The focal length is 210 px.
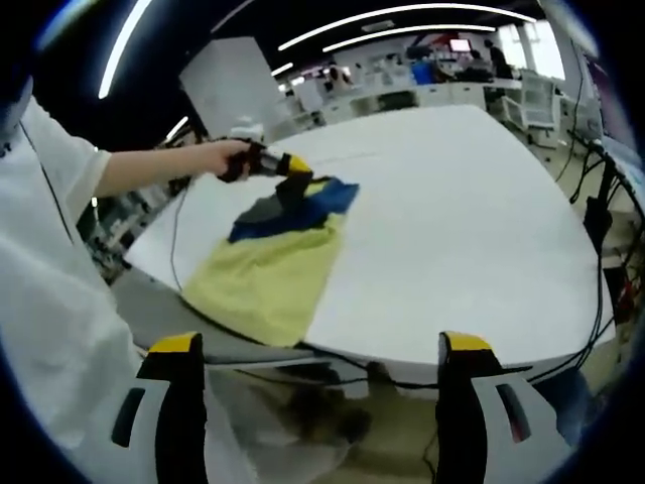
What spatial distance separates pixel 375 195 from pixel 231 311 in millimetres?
369

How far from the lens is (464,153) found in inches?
17.14

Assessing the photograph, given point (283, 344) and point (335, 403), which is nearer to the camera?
point (283, 344)

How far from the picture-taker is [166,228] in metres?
1.02

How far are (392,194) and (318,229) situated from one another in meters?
0.17

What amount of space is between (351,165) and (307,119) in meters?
3.12

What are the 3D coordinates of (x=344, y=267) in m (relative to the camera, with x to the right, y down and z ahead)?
(0.038, 0.039, 0.329)

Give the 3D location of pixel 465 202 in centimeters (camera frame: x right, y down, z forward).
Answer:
(26.6, -7.3, 32.2)

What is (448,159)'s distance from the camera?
0.44m

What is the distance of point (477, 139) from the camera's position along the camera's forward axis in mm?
466

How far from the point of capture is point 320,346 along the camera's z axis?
0.818ft

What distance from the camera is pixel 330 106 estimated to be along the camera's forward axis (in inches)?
86.98

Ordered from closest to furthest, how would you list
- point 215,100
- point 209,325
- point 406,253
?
point 406,253
point 209,325
point 215,100

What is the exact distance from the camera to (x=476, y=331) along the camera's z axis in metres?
0.18

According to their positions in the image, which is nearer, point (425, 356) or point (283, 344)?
point (425, 356)

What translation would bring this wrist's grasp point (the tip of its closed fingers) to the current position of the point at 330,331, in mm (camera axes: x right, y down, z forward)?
(2, 59, 132)

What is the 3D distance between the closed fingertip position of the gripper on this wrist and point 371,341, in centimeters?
12.7

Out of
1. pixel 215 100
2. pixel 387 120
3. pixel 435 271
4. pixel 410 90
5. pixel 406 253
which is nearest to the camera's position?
pixel 435 271

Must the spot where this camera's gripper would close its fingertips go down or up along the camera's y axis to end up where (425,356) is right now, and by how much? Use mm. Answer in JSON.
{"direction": "down", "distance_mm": 68}

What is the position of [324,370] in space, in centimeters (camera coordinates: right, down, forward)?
(1.1, 29.6, 43.2)

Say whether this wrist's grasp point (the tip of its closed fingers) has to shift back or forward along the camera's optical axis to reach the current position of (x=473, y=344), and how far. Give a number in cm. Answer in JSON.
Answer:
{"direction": "back", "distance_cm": 5.2}

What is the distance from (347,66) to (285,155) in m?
6.72

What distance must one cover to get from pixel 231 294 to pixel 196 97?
12.567 ft

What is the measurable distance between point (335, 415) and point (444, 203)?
2.956 feet

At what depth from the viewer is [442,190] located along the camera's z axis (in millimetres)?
369

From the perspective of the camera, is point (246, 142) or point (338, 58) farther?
point (338, 58)

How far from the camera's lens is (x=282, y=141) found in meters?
1.32
